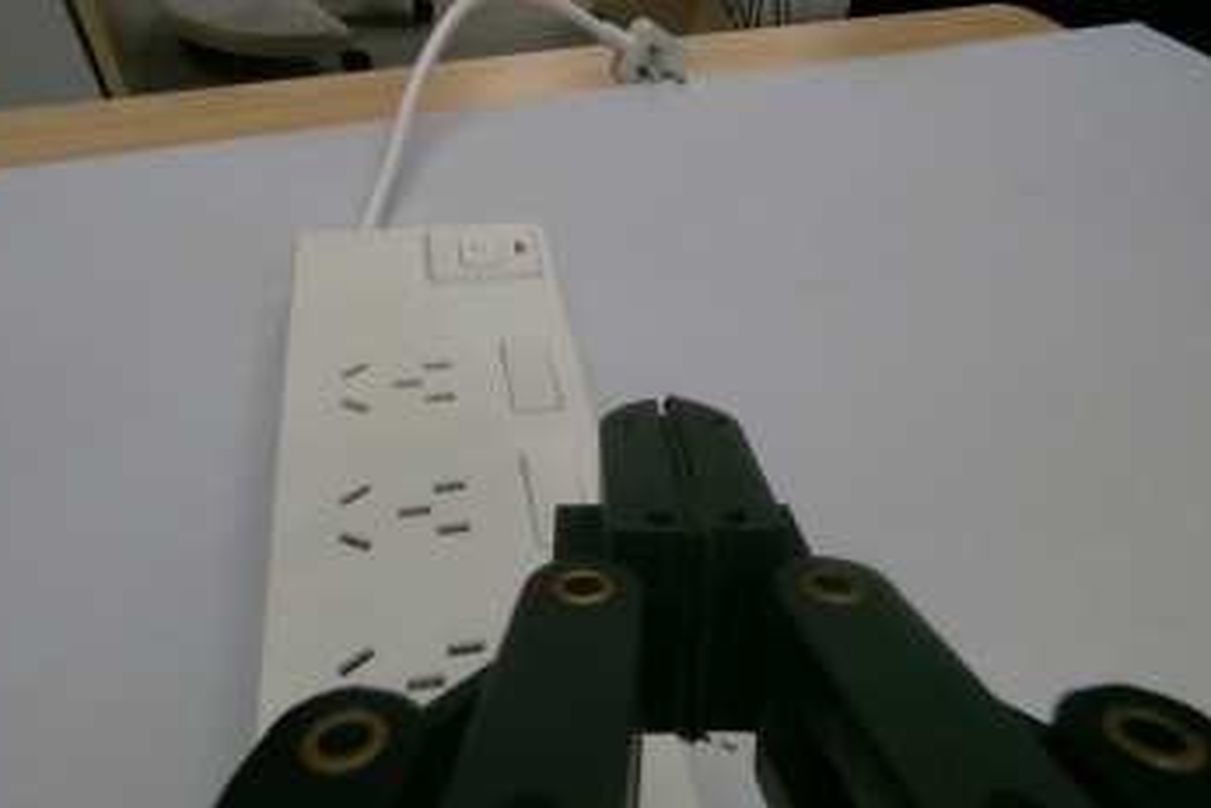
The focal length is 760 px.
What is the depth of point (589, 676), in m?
0.061
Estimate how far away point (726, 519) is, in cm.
8.0
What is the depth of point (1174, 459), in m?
0.259
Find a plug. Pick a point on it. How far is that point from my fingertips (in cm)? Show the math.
Where the fingertips would meet: at (649, 470), depth ~ 11.4 cm
Plug: at (652, 57), depth ~ 41.7 cm
Ahead = object depth - fingertip depth = 41.7 - 11.4 = 30.3 cm
Right of the fingertips ~ 2.8 cm
Down from the fingertips ~ -20.8 cm
Distance = sqrt(ahead**2 + right**2 + down**2) = sqrt(30.3**2 + 2.8**2 + (-20.8)**2) = 36.9 cm
